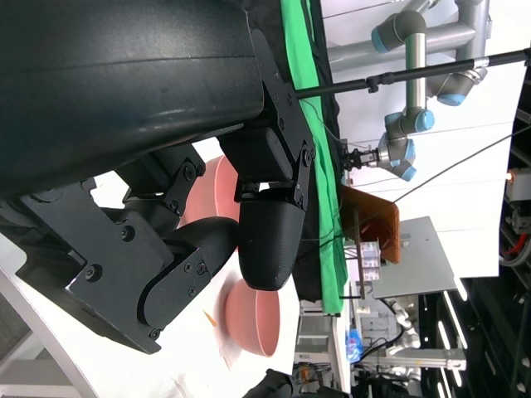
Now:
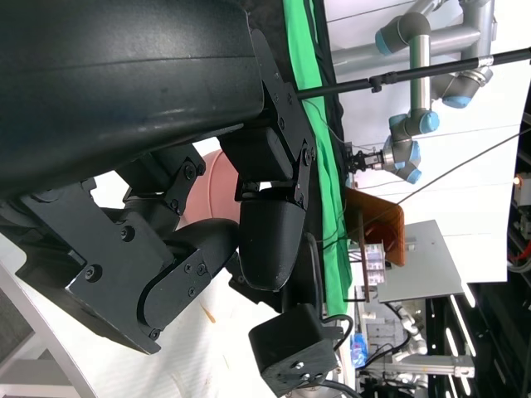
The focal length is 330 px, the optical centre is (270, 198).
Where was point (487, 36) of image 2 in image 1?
[482, 34]
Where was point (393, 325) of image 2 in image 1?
[387, 318]
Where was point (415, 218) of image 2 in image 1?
[409, 215]
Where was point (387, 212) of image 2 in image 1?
[382, 211]
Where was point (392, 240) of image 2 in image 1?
[388, 237]
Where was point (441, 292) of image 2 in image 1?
[435, 288]
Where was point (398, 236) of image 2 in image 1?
[393, 234]
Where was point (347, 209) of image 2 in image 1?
[342, 207]
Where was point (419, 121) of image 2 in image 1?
[414, 119]
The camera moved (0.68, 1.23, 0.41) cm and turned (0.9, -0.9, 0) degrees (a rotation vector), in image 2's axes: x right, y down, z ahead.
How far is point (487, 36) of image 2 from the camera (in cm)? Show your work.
In image 1: (482, 34)
Lens distortion: small
Without the rotation = (482, 34) rotated by (-0.9, 0.9, 0) degrees = (488, 39)
Parallax in y = 39 - 36 = 3 px, too small to triangulate
Depth by eye ~ 148.1 cm
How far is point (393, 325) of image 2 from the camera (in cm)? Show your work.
In image 1: (387, 318)
Lens distortion: small
Without the rotation = (387, 318) rotated by (-0.9, 0.9, 0) degrees = (394, 325)
Parallax in x = 394 - 393 = 1 px, too small to triangulate
Depth by eye ~ 346.3 cm
